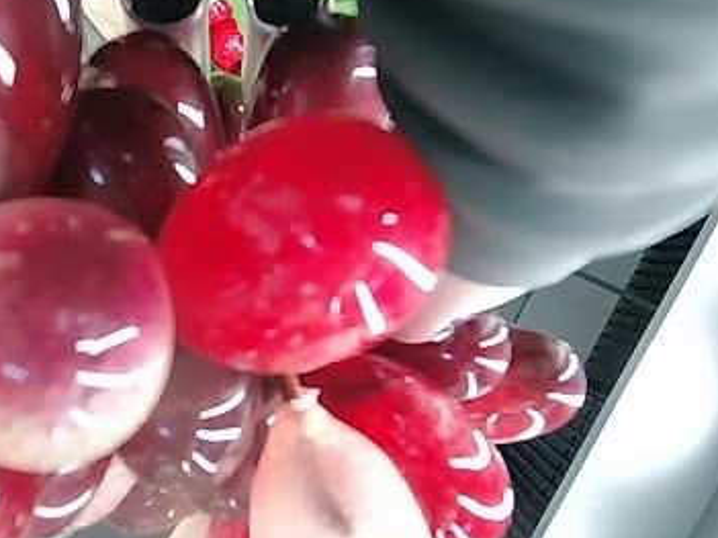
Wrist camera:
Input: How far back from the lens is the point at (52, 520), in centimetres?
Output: 7.4 cm
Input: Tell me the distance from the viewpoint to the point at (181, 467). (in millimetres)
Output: 80 mm
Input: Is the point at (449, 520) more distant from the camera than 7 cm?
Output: yes
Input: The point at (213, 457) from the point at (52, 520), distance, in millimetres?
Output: 22 mm
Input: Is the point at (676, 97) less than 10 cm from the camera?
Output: yes
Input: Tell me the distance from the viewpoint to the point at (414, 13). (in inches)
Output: 2.7 in
